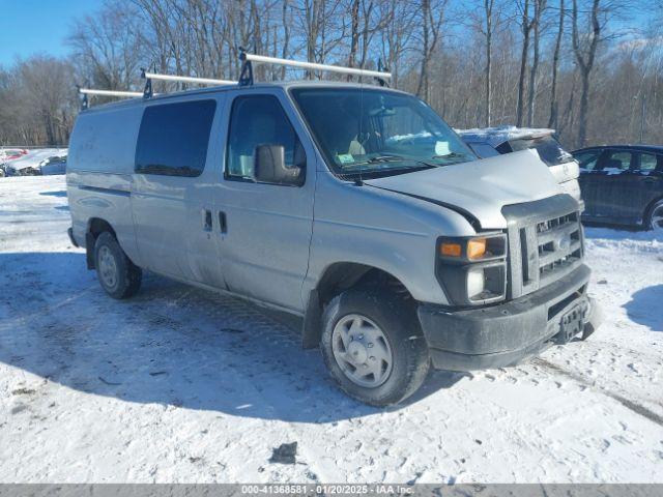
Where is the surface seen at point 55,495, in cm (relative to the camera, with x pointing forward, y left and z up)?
(287, 149, -133)

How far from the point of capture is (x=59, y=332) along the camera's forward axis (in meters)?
5.28

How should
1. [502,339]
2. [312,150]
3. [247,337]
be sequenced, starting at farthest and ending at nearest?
[247,337] > [312,150] > [502,339]

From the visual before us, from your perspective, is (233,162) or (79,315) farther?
(79,315)

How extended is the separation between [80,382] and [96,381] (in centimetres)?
13

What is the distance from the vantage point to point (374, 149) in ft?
13.1

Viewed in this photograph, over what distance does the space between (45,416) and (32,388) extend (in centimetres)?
53

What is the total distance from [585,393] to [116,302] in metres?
4.95

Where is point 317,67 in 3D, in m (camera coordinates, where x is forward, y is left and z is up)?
(5.01, 0.13, 1.70)

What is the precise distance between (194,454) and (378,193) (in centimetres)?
196

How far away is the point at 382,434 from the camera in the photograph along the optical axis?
3.38 metres

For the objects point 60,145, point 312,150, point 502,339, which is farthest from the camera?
point 60,145

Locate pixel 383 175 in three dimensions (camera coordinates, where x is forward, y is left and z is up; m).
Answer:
(3.69, -0.36, 0.51)

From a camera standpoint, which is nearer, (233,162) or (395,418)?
(395,418)

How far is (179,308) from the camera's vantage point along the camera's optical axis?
5.90 meters

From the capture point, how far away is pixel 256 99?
423 cm

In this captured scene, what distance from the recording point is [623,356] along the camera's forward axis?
4336 mm

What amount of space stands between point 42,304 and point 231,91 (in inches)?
143

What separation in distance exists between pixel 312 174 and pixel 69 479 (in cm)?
238

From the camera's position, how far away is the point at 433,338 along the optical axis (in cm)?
325

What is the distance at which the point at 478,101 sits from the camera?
141 ft

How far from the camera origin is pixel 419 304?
333cm

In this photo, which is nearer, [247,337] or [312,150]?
[312,150]
